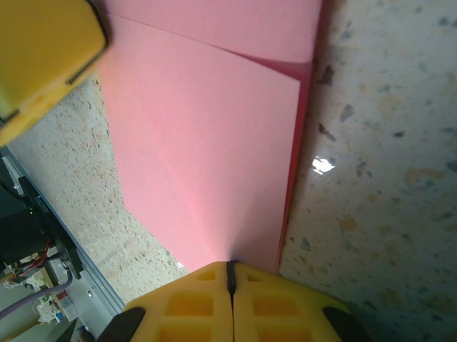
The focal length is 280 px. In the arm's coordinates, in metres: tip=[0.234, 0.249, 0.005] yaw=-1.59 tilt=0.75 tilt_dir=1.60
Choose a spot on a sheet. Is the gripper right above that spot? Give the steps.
Sheet: at (206, 142)
Spot straight below the gripper: (235, 275)
Offset right in the picture ≈ -0.011 m
Offset up in the picture ≈ 0.045 m
Picture right, in the arm's axes = (cos(yaw), sin(yaw)) = (cos(-1.59), sin(-1.59)) = (-0.019, -1.000)
Picture up, in the arm's axes = (-sin(yaw), cos(yaw)) = (1.000, -0.019)
Move = offset right × picture right + offset up × picture up = -0.011 × (-0.019, -1.000) + 0.045 × (1.000, -0.019) = (0.045, 0.010) m
Goal = tip + move = (0.234, 0.249) + (0.045, 0.010) = (0.279, 0.259) m
Distance to move = √(0.045² + 0.010²) = 0.046 m
Lined up (within 0.02 m)? 0.046 ≥ 0.02, so no
